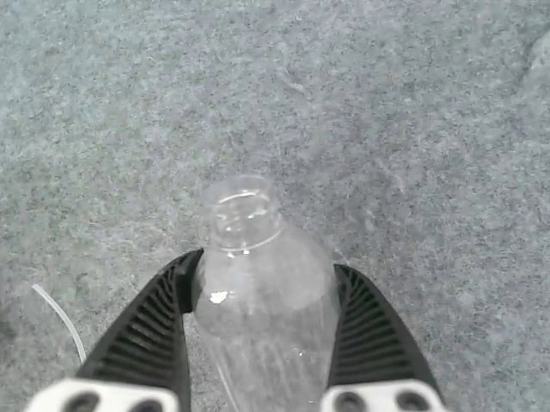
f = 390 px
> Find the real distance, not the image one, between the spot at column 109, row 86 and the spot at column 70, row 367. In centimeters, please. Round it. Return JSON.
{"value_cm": 20}
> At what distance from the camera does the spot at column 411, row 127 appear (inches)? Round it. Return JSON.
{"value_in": 11}
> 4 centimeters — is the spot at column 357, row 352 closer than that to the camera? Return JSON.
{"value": false}
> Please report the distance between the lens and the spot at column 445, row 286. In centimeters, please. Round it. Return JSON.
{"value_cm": 23}
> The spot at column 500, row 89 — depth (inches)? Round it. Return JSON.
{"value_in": 11}
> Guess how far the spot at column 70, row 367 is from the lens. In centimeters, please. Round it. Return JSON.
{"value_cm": 24}
